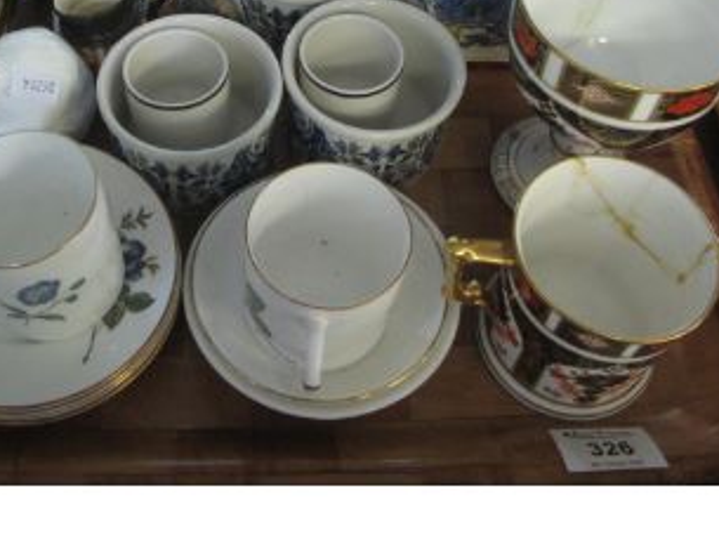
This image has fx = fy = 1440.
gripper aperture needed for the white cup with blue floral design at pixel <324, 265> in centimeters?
6.4cm
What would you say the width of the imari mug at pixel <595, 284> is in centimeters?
10.5cm
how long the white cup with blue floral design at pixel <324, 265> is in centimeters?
9.1cm
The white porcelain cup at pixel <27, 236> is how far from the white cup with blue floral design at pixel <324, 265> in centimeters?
12.4cm
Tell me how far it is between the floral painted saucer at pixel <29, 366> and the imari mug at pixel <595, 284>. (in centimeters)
23.5cm
